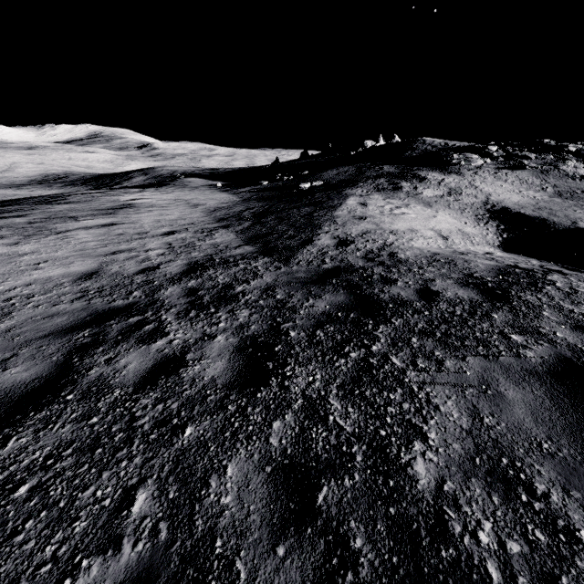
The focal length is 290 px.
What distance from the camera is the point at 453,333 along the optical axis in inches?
145

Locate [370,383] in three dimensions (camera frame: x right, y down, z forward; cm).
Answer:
(78, 90, 287)

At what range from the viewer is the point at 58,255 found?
745 cm

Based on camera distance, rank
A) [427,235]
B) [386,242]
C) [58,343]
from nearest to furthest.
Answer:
[58,343] < [386,242] < [427,235]

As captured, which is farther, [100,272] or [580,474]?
[100,272]

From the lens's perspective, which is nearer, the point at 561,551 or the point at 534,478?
the point at 561,551

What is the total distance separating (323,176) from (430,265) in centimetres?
2115

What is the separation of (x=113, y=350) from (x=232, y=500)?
101 inches

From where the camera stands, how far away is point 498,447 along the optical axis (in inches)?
84.9

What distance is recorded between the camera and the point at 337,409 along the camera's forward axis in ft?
8.46

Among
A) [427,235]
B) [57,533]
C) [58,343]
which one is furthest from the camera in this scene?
[427,235]

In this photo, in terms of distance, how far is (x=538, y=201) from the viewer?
16.8 metres

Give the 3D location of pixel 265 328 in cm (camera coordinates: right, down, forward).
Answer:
(-36, 51, 400)

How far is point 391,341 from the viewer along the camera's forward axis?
356 cm

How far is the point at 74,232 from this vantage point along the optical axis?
9680 millimetres

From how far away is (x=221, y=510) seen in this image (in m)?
1.84

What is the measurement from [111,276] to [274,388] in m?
5.12

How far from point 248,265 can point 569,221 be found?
15.1 metres

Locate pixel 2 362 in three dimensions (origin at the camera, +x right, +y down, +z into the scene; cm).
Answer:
(-338, 83, 341)

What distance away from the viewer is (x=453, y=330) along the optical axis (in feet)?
12.3

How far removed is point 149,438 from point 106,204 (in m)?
16.3

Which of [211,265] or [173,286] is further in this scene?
[211,265]

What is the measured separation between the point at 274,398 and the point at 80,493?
4.99 feet
